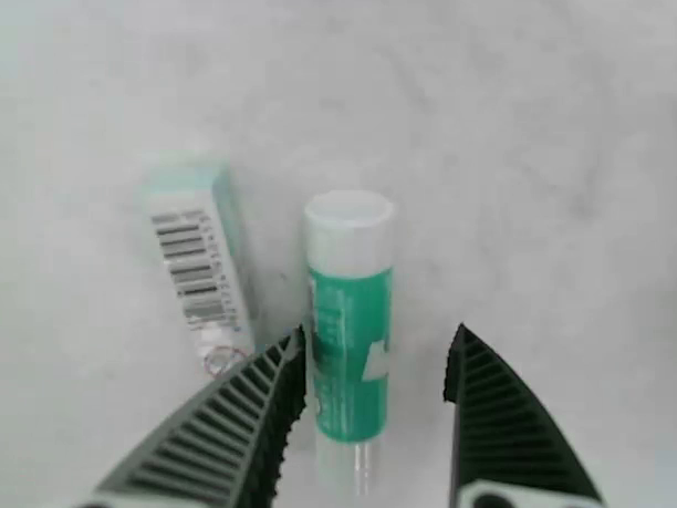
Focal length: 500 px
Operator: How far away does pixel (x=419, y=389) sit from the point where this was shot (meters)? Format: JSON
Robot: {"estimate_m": 0.148}
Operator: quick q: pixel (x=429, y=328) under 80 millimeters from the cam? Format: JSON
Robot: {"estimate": false}
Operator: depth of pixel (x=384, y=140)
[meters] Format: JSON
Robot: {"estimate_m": 0.116}
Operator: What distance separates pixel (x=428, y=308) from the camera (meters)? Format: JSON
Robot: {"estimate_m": 0.136}
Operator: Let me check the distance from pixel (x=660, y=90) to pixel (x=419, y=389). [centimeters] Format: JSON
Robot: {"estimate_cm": 9.8}
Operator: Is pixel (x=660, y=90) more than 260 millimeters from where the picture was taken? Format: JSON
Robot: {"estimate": false}
